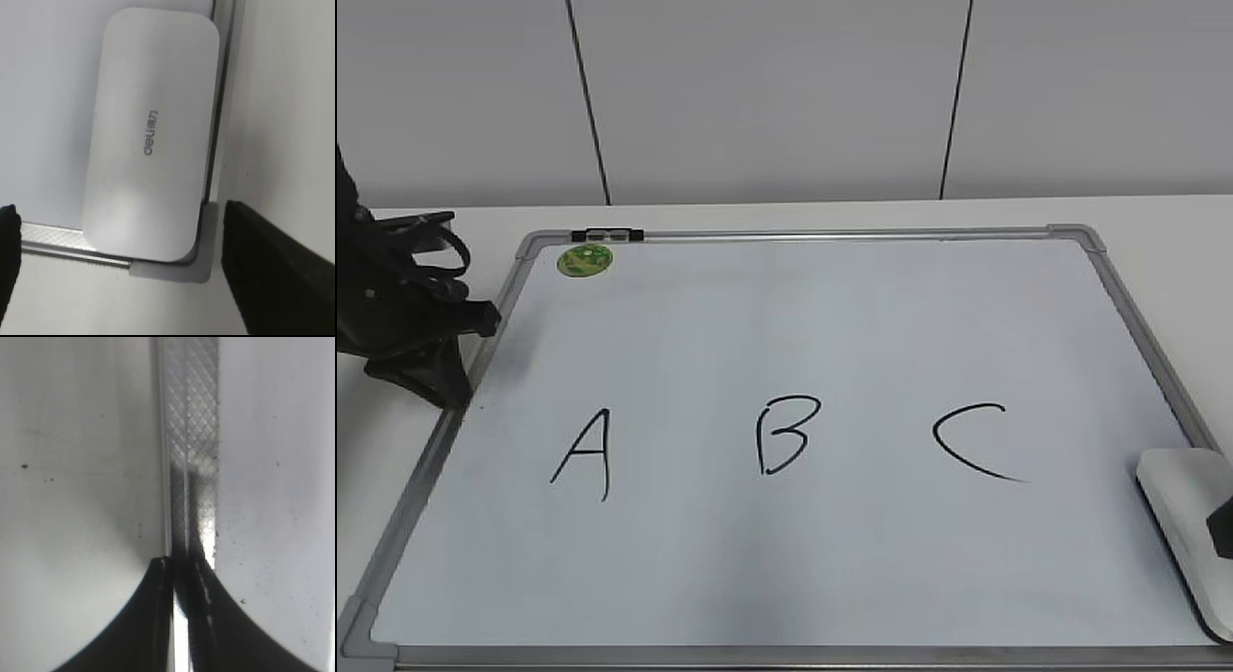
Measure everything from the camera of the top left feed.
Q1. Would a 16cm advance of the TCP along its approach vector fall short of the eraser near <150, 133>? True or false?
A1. False

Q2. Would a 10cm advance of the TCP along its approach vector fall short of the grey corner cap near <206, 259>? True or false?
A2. False

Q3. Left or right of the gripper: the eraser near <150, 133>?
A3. Right

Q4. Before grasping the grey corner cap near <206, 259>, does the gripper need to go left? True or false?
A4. False

